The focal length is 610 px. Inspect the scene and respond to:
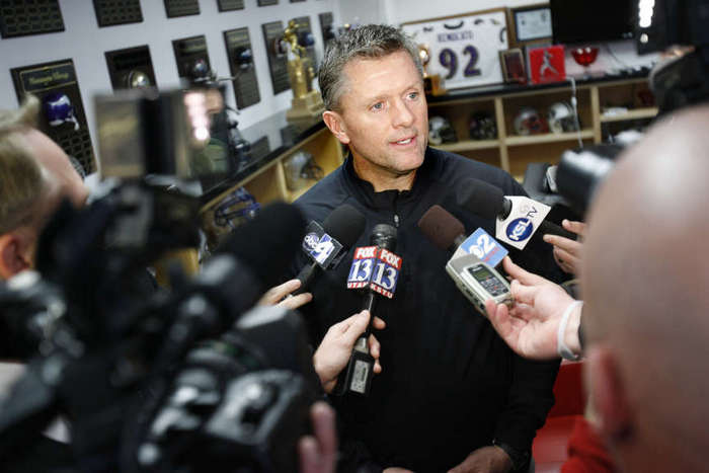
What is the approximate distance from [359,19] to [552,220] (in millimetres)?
4019

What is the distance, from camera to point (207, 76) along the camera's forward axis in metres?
3.29

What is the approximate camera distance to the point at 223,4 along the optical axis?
380 centimetres

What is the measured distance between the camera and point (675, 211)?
484 mm

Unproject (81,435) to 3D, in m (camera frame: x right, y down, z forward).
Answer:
(-0.23, 0.17, 0.51)

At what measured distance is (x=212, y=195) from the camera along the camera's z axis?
243cm

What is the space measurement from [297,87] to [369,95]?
2.72 metres

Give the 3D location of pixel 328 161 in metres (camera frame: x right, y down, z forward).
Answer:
(-0.18, -0.53, 4.30)

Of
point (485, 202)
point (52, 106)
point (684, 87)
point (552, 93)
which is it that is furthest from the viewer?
point (552, 93)

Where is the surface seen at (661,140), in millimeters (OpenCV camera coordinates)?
(261, -82, 517)

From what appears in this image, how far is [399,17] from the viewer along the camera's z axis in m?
5.54

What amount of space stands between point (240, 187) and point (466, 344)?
6.05 feet

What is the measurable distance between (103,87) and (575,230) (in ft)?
6.93

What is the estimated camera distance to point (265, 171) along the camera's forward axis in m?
3.51

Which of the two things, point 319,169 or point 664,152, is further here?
point 319,169

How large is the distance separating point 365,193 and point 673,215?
1.27 meters

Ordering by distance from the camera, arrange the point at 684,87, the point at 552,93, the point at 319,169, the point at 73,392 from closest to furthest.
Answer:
the point at 73,392 < the point at 684,87 < the point at 319,169 < the point at 552,93

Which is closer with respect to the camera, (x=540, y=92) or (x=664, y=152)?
(x=664, y=152)

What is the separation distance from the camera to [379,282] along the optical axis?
4.58 feet

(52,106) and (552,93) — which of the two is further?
(552,93)

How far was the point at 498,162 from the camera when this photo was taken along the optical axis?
17.6ft

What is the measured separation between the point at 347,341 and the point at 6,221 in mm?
733

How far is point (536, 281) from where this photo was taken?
133 centimetres
